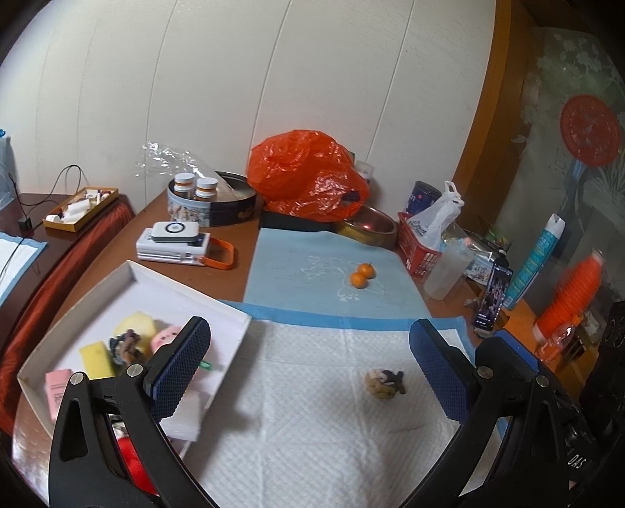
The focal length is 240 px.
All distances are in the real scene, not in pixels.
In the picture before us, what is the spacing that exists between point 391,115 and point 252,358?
805mm

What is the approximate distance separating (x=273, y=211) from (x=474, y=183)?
750 millimetres

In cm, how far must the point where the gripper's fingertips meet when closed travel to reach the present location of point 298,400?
21.0

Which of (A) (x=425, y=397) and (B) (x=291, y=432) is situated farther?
(A) (x=425, y=397)

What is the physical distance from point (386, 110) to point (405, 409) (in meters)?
0.820

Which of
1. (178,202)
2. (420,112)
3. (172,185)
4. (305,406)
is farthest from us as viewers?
(420,112)

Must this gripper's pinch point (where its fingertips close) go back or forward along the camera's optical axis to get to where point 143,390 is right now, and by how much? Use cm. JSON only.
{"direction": "back", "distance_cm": 7.3}

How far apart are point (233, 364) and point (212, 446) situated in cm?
12.2

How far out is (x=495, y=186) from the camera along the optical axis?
2.426ft

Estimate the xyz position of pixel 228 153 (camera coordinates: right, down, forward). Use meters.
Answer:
(-0.266, -0.336, 0.713)

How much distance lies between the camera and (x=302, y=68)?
1.889 feet

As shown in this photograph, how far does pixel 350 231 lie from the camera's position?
60.8cm

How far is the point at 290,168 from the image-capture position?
1.751 ft

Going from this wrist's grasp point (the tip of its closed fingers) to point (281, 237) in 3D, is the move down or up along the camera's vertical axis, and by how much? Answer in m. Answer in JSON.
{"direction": "up", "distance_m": 0.077}

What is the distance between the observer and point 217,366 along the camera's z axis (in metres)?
0.280

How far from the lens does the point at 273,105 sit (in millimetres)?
640

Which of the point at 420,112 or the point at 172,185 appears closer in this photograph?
the point at 172,185

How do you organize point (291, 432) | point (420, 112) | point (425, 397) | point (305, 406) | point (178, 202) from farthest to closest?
point (420, 112), point (178, 202), point (425, 397), point (305, 406), point (291, 432)

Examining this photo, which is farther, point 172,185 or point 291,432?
point 172,185

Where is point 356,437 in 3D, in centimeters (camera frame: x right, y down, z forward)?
(6.1, 23.3, 24.1)

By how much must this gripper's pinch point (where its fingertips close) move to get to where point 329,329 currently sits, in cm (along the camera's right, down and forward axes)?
(3.3, 9.0, 26.1)

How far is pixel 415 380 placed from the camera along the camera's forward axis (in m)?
0.331

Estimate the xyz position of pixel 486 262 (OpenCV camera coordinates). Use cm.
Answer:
(56.7, 2.1, 62.0)

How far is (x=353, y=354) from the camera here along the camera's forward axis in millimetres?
359

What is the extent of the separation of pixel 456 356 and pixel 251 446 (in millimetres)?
255

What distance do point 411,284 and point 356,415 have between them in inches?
15.07

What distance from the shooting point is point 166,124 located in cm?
61.5
